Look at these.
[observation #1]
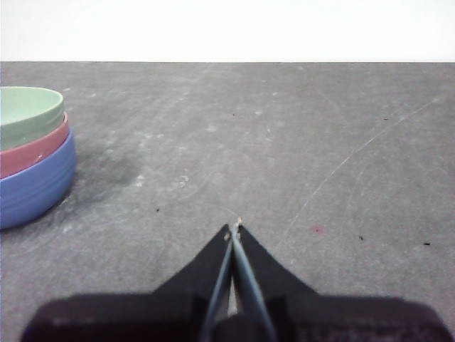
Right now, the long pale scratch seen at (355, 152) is 30.8 centimetres from the gripper tips.
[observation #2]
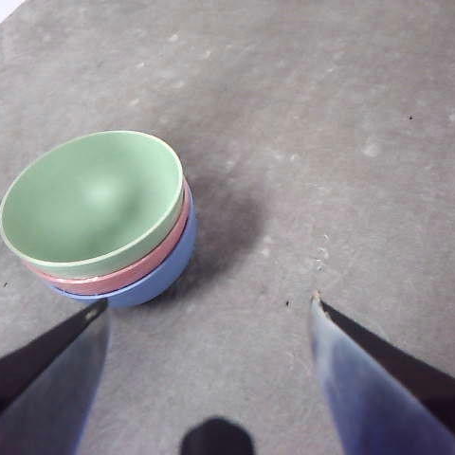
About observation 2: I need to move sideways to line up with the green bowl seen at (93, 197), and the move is 11.7 centimetres left.
